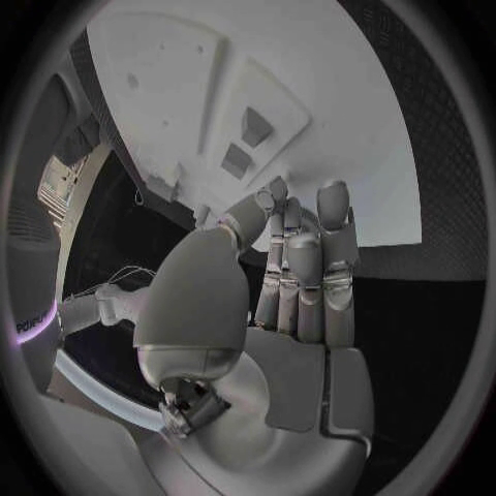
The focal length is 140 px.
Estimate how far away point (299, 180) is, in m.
0.13
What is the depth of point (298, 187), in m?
0.14
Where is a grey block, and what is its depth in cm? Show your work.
Pixel: (237, 160)
Opposite edges: (225, 155), (247, 168)
Apparent span = sqrt((247 - 225)^2 + (168 - 155)^2) = 26 px
Physical span: about 2.1 cm
Depth = focal length * physical span / apparent span = 140 * 2.1 / 26 = 11.3 cm
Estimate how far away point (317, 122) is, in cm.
7.5
